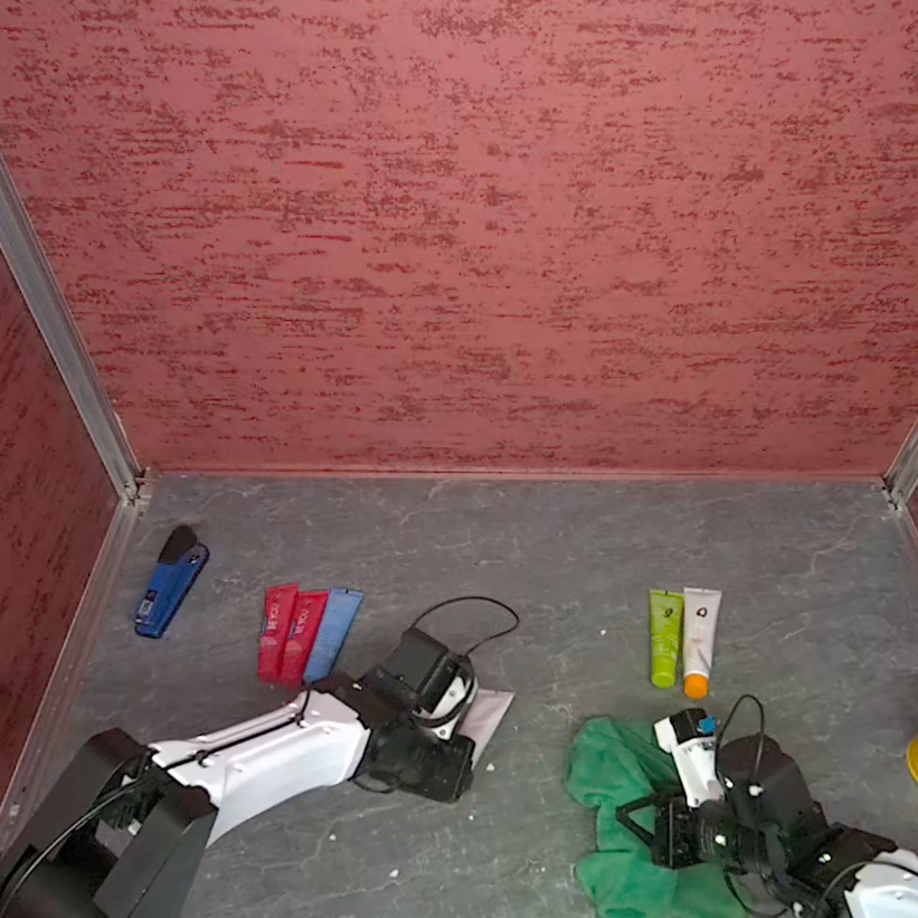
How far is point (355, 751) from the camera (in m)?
0.626
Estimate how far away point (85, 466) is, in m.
1.163
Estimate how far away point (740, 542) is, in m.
1.166
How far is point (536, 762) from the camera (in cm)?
94.4
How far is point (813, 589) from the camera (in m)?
1.110
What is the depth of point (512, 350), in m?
1.082
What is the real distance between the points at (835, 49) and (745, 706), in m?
0.715
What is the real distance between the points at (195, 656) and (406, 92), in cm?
70.0
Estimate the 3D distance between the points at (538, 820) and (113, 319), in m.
0.826
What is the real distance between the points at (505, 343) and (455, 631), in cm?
38.6
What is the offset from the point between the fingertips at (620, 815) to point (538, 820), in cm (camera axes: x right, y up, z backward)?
-8.5, -1.5, -3.2
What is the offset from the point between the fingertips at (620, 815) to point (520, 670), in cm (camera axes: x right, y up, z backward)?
-9.9, 13.3, -15.7
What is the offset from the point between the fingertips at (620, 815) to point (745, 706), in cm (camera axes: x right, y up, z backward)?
17.6, 9.4, -12.8
